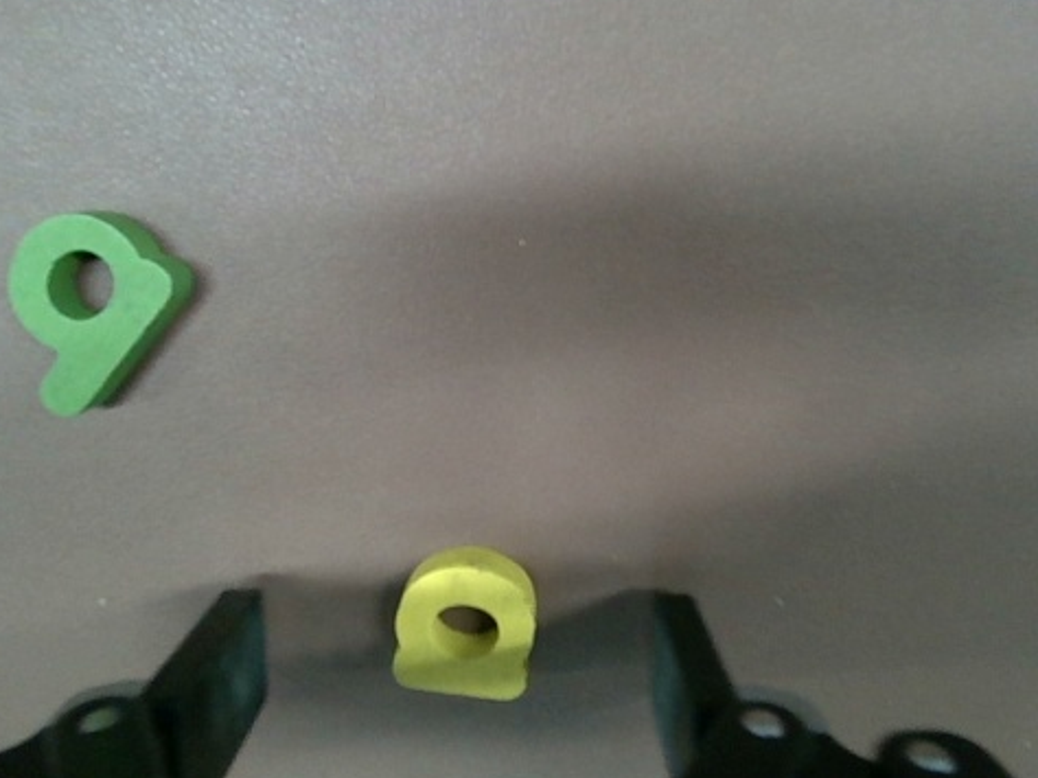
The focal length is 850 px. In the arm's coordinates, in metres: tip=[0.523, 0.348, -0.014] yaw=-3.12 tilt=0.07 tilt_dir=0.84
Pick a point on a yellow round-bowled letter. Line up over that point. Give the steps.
Yellow round-bowled letter: at (463, 619)
Where the gripper would land: (464, 629)
Gap right in the image: about 0.000 m
Gap up in the image: about 0.007 m
Image right, in the arm's axes = (cos(yaw), sin(yaw)) = (cos(-3.12), sin(-3.12)) = (-1.000, -0.022)
Image up, in the arm's axes = (-sin(yaw), cos(yaw)) = (0.022, -1.000)
Move = gap right * image right + gap up * image up = 0.000 * (-1.000, -0.022) + 0.007 * (0.022, -1.000) = (0.000, -0.007) m
Goal = tip + move = (0.523, 0.348) + (0.000, -0.007) = (0.523, 0.341) m
Distance to move = sqrt(0.000^2 + (-0.007)^2) = 0.007 m
Lined up to begin with (within 0.02 m)? 0.007 < 0.02, so yes
